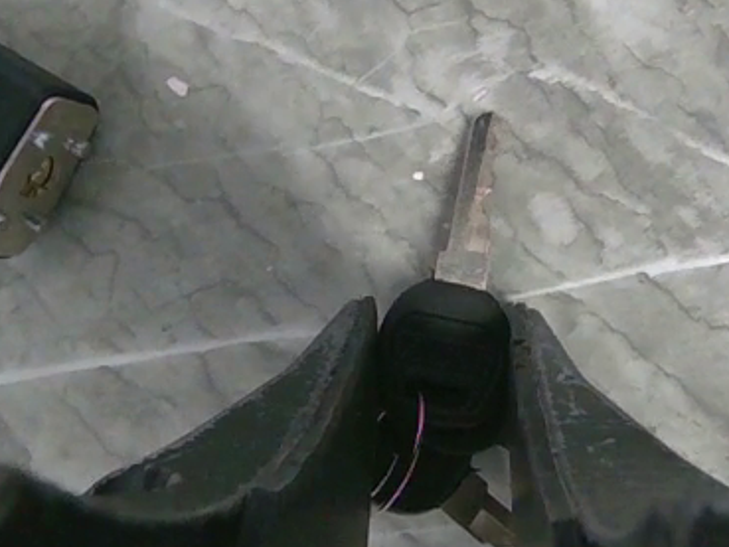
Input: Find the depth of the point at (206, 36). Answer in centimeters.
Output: 16 centimeters, roughly.
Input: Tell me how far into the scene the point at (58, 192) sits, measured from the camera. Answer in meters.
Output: Depth: 0.17 meters.
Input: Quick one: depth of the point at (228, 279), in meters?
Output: Depth: 0.17 meters.
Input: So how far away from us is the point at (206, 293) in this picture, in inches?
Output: Depth: 7 inches.
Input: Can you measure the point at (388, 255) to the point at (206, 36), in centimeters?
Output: The distance is about 5 centimeters.
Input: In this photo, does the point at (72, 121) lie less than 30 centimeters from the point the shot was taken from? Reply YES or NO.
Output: YES.
